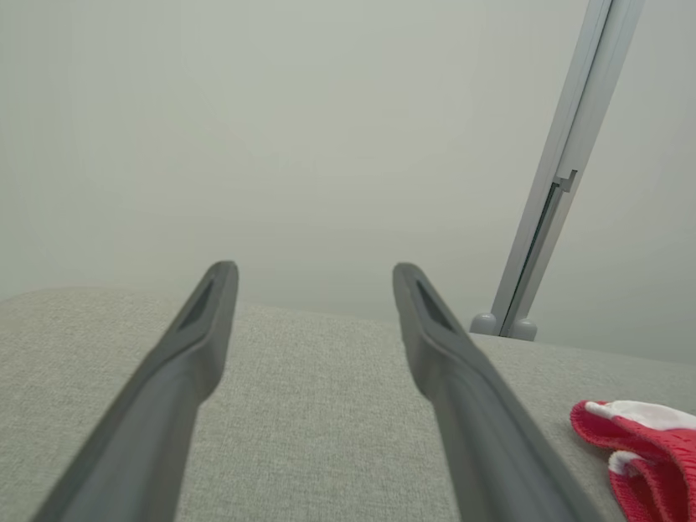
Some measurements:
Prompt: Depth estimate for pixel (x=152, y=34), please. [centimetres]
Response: Approximately 58.7 centimetres.

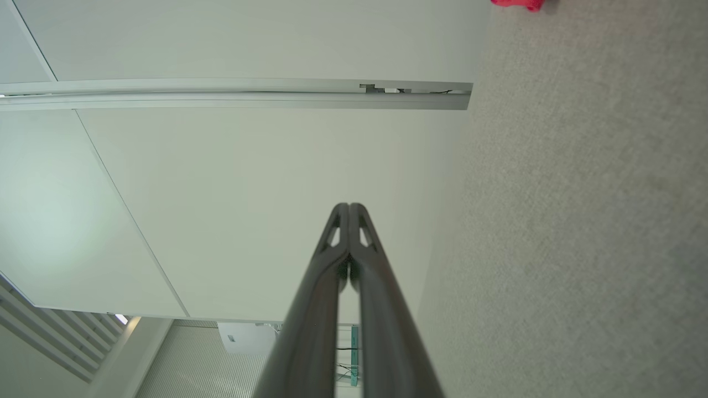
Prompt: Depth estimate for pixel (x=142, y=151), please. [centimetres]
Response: Approximately 74.0 centimetres.

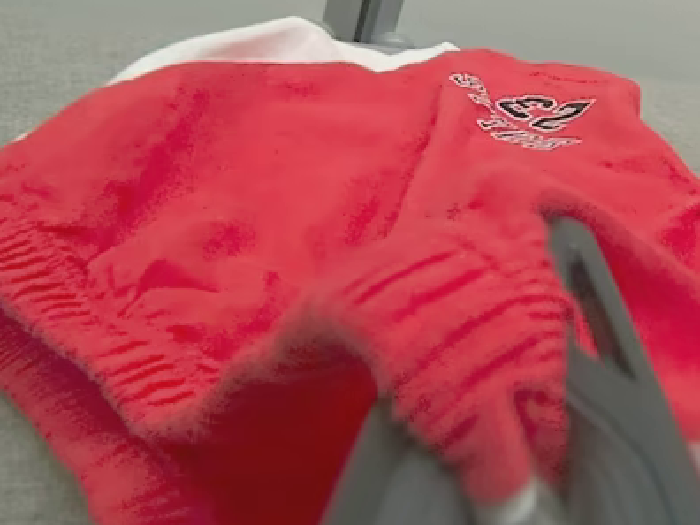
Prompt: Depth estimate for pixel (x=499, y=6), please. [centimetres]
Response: Approximately 76.0 centimetres.

